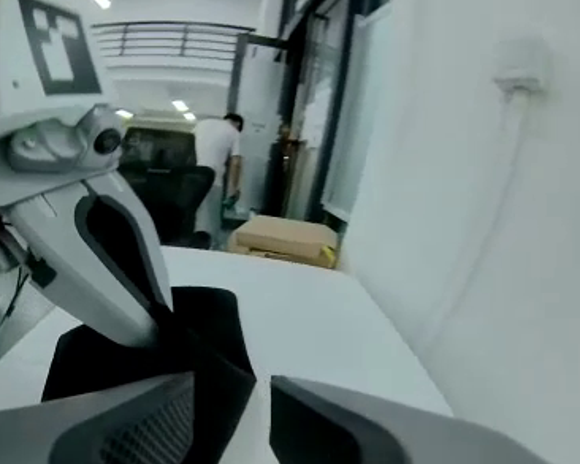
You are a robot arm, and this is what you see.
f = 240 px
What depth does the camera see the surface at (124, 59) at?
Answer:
102.4 inches.
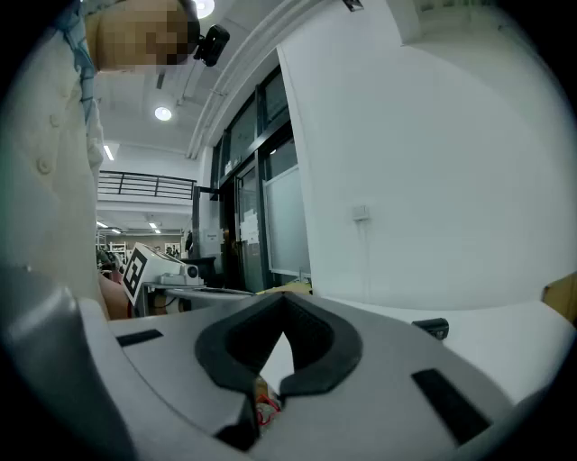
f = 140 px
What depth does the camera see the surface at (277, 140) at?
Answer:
70.7 inches.
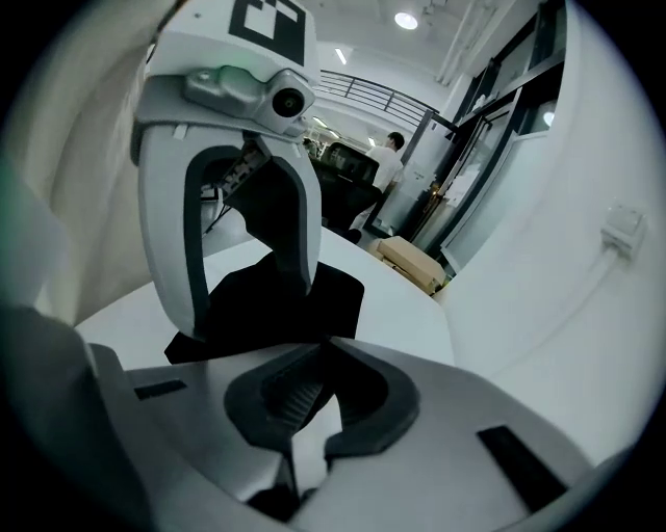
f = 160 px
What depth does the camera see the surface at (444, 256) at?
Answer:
49.5 inches.
